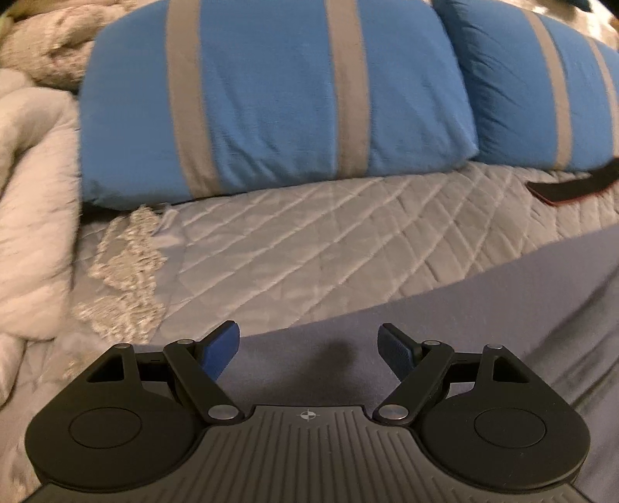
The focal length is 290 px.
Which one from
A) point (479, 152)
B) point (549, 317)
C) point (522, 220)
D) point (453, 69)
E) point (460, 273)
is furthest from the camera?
point (479, 152)

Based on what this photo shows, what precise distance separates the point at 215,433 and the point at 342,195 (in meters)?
0.327

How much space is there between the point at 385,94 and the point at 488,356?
335 millimetres

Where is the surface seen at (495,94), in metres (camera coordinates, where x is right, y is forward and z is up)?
(0.282, 0.312, 0.246)

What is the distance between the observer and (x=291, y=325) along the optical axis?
222 mm

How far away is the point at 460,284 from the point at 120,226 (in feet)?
1.307

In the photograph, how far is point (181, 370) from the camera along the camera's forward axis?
0.248 feet

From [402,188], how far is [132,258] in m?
0.337

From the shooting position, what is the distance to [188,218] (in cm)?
34.9

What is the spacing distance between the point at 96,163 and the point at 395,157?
39.6 centimetres

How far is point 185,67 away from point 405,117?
0.283 m

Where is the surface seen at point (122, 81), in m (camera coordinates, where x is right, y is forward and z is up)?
(-0.236, 0.259, 0.226)

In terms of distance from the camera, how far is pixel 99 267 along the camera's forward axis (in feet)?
0.870

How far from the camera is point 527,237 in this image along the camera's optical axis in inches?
9.57

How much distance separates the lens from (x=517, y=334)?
17.1 centimetres

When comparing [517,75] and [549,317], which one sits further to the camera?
[517,75]

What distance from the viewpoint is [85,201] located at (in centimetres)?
30.8

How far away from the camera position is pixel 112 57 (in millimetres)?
247

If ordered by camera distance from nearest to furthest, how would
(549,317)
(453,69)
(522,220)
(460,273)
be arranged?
(549,317) → (460,273) → (522,220) → (453,69)

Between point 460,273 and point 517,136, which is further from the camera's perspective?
point 517,136

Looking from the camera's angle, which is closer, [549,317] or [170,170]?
[549,317]

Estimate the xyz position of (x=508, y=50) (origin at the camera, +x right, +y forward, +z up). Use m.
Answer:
(0.310, 0.274, 0.322)

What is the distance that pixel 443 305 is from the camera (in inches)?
8.20
